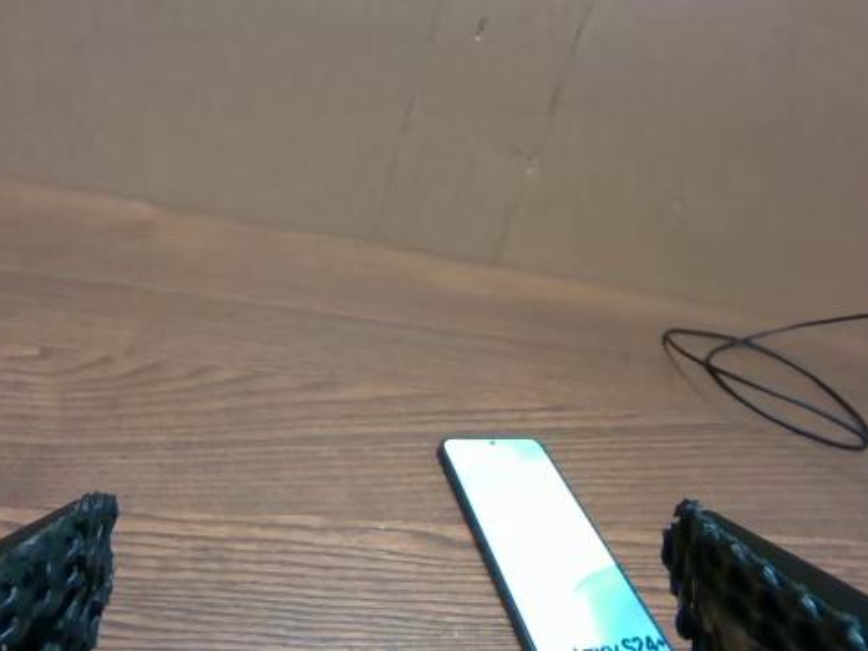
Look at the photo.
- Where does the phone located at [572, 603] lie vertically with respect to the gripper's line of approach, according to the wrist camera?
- down: 7.0 inches
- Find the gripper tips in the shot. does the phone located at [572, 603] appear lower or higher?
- lower
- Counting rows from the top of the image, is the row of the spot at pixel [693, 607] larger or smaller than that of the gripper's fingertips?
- larger
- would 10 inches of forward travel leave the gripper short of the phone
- no
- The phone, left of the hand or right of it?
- right
